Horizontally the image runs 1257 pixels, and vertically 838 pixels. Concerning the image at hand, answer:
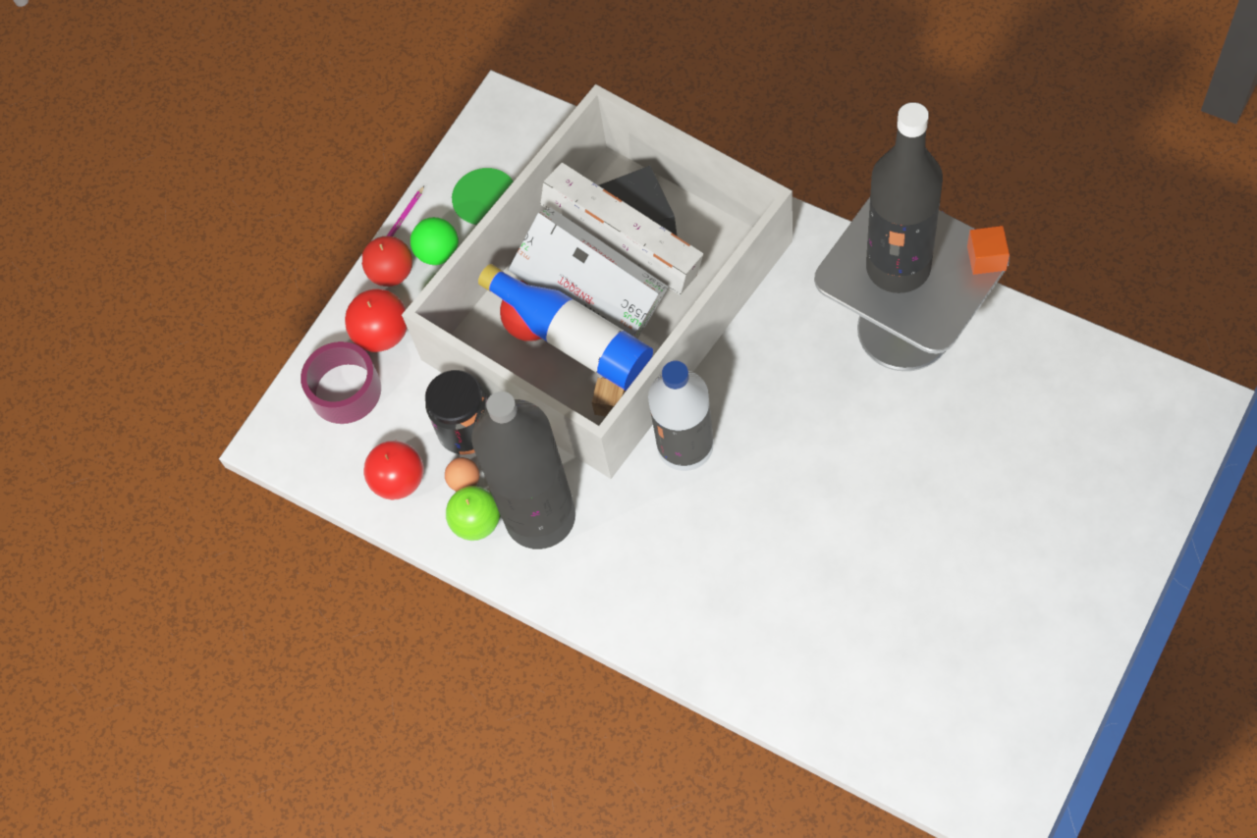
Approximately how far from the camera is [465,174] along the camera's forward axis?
2.363 meters

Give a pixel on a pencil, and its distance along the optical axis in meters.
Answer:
[406,212], 2.340 meters

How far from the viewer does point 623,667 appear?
2.055 metres

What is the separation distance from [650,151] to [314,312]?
47.38 inches

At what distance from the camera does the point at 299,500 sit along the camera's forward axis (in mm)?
2188

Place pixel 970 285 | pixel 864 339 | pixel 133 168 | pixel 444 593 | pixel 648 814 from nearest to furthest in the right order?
pixel 970 285 < pixel 864 339 < pixel 648 814 < pixel 444 593 < pixel 133 168

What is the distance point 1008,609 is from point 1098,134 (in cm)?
156.2

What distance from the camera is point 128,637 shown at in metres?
3.070

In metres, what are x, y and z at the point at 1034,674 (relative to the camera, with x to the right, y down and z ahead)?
(0.461, 0.290, 2.007)

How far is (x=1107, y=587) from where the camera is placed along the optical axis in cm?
204.4

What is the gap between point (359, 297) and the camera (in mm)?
2219

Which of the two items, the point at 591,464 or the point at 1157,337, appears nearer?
the point at 591,464

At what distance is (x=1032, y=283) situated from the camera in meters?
3.211

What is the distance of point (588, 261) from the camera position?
2.142 meters

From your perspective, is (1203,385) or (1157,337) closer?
(1203,385)

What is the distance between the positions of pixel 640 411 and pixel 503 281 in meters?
0.233

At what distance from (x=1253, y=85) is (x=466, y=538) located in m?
1.943

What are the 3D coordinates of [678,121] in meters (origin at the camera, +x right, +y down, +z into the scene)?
(0.096, -0.578, 3.431)

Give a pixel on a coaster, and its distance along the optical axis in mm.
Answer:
(478, 193), 2348 mm
